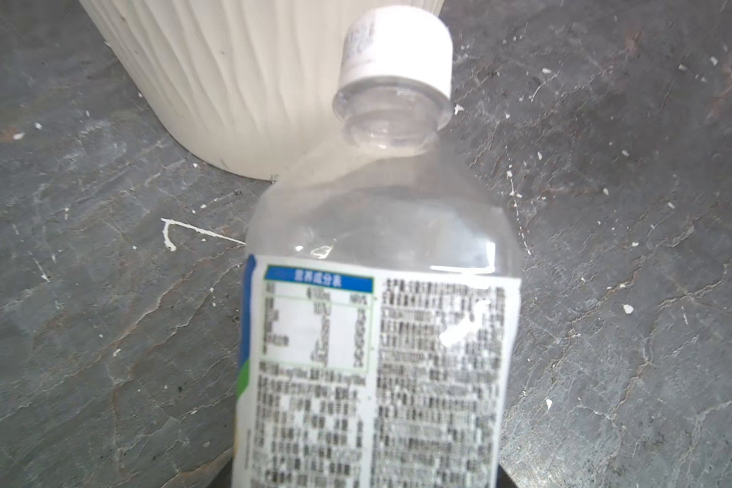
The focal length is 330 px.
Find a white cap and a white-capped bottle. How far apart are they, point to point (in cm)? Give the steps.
White cap: at (398, 41), depth ≈ 8.0 cm
White-capped bottle: at (378, 324), depth ≈ 6.4 cm
Difference in the image plane ≈ 6.2 cm
Depth difference = 8.0 - 6.4 = 1.6 cm
Total distance = √(difference in the image plane² + depth difference²) = √(6.2² + 1.6²) = 6.4 cm
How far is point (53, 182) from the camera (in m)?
0.23
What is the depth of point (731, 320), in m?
0.25
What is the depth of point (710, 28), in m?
0.38
